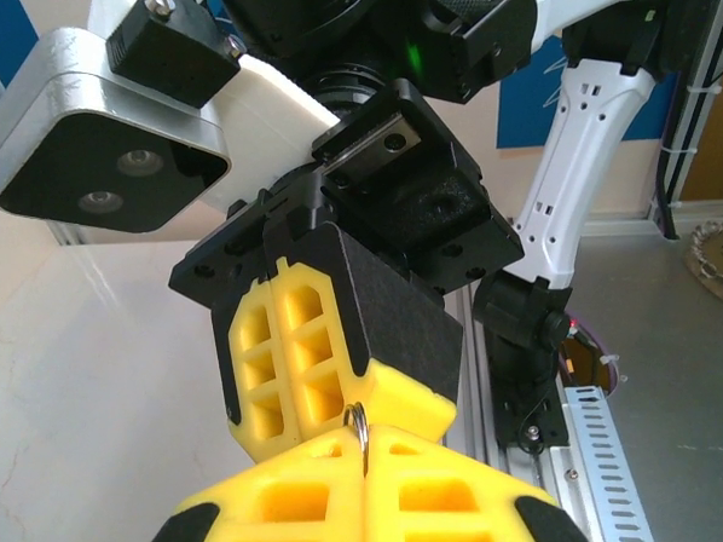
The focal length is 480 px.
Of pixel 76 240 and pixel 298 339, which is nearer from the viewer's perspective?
pixel 298 339

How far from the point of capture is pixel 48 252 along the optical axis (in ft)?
2.838

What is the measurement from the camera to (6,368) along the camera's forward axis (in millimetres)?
649

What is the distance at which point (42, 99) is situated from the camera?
0.097 metres

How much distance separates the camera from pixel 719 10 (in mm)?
546

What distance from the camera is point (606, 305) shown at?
61.3 centimetres

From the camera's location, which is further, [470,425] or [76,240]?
[76,240]

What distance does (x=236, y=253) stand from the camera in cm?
15.1

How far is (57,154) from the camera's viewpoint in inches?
3.99

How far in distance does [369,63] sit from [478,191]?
0.297ft

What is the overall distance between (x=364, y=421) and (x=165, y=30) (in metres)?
0.088

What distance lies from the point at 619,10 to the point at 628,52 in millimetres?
32

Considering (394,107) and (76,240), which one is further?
(76,240)

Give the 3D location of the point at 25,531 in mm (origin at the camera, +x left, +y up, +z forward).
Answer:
(335, -260, 468)

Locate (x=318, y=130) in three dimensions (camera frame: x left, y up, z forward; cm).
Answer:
(1.3, 4.2, 14.1)

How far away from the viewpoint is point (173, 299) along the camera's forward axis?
72.5 cm

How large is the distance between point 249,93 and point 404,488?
0.105 meters

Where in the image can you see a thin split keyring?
[358,424]
